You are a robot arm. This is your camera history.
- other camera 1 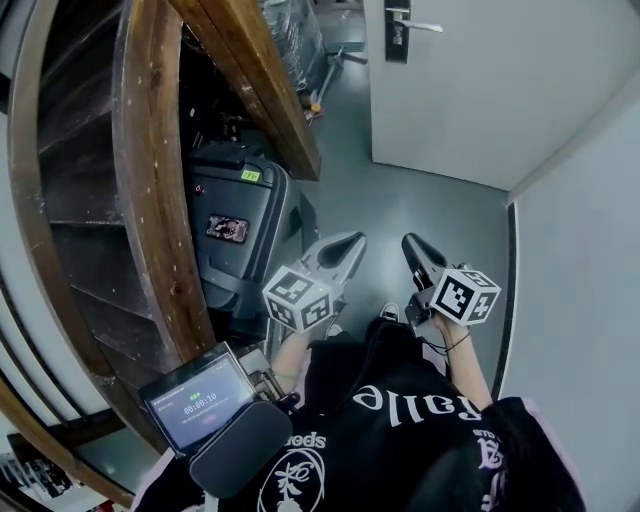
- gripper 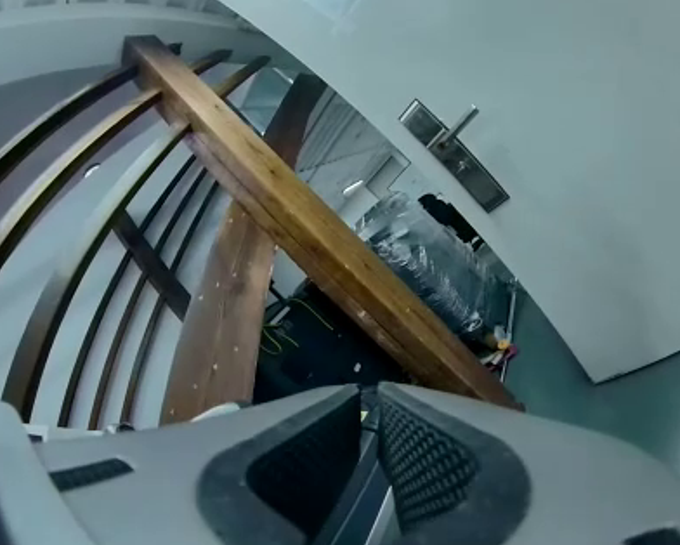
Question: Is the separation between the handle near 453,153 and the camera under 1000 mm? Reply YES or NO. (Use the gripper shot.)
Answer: YES.

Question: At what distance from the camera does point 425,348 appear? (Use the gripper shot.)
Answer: 786 mm.

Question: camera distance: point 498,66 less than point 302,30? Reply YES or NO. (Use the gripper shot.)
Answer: YES.

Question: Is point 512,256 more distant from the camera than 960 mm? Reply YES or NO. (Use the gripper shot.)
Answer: NO.

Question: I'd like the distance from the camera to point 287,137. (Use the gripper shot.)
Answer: 1271 mm.

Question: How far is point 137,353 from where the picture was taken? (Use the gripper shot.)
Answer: 1566 mm.

